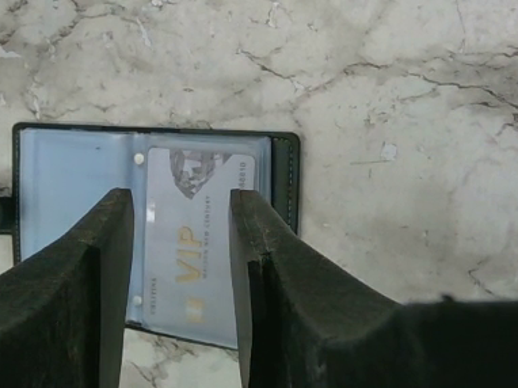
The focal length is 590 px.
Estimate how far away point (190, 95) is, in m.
0.284
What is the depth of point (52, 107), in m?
0.316
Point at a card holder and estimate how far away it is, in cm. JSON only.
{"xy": [64, 181], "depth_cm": 30.2}
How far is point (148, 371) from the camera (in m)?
0.301
